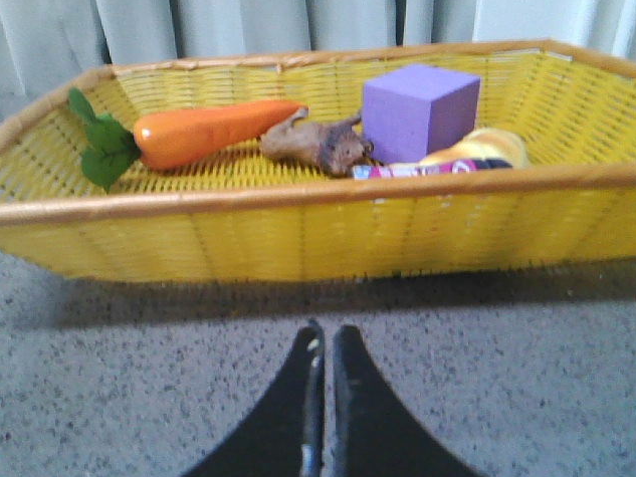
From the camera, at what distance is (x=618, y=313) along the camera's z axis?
0.228m

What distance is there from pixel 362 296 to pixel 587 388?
0.101 m

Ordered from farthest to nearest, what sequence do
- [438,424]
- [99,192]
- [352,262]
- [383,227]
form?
[99,192], [352,262], [383,227], [438,424]

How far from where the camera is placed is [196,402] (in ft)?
0.640

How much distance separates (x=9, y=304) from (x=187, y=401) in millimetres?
119

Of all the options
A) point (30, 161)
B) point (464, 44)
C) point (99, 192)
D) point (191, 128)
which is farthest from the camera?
point (464, 44)

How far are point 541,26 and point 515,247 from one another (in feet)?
1.375

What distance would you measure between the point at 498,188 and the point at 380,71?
0.267 meters

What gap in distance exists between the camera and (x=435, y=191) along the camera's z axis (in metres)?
0.187

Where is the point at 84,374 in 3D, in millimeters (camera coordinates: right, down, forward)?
(-97, 56, 208)

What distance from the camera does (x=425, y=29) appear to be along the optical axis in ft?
1.854

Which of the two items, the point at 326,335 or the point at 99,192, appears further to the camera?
the point at 99,192

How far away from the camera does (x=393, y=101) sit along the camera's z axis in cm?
33.5

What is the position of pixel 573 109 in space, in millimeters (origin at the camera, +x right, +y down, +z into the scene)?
(190, -96, 366)

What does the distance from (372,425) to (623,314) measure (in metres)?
0.202

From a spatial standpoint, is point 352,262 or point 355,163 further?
point 355,163

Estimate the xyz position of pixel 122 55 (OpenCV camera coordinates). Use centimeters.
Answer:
(-22.8, -21.3, 57.6)

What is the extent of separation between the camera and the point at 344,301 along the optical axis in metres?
0.241

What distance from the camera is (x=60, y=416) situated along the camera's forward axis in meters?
0.191

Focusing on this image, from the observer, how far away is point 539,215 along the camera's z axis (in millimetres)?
208

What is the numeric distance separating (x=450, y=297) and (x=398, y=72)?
0.639ft

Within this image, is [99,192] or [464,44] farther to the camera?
[464,44]

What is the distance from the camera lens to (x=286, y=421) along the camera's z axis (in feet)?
0.251
